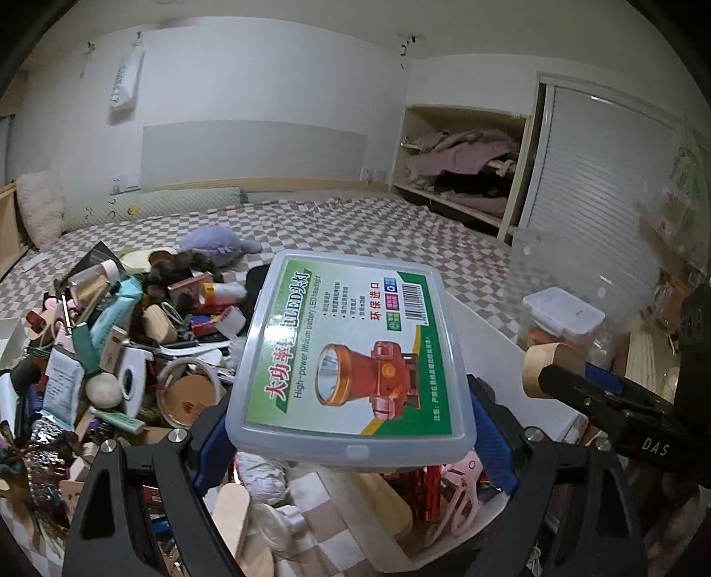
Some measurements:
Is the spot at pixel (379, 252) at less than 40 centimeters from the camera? no
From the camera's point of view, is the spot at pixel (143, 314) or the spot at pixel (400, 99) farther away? the spot at pixel (400, 99)
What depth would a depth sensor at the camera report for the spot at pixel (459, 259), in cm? 86.3 centimeters
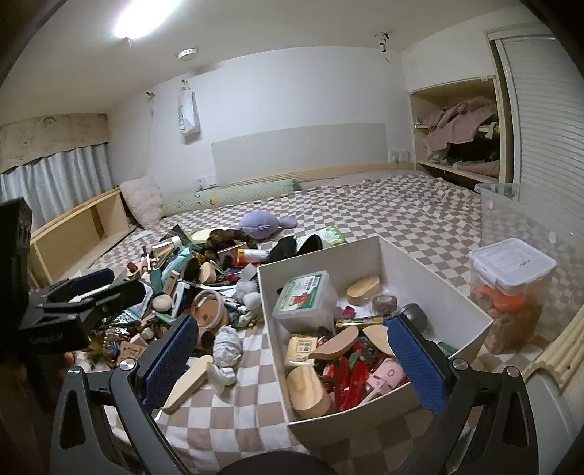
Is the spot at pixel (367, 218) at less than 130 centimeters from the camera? yes
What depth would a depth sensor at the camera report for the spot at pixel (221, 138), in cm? 125.9 centimeters
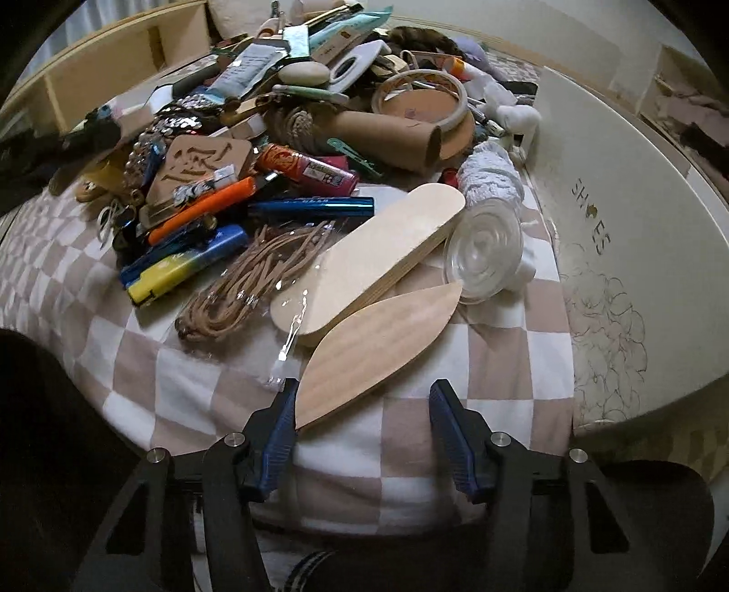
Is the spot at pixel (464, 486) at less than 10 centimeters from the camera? yes
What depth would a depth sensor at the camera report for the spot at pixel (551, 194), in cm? 17.8 centimeters
